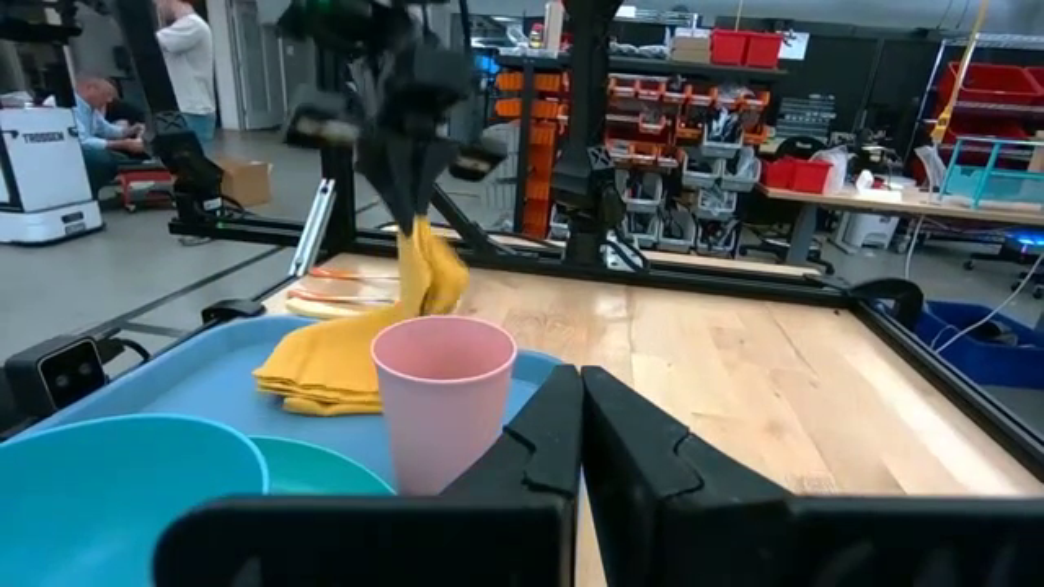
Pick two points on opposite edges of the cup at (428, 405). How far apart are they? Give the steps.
Real span ≈ 6.8 cm
Endpoints: (384, 413), (508, 391)
Apparent span = sqrt((508 - 384)^2 + (413 - 391)^2) = 126 px
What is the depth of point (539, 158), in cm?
278.5
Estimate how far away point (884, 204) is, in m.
2.13
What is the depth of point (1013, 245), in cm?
346.9
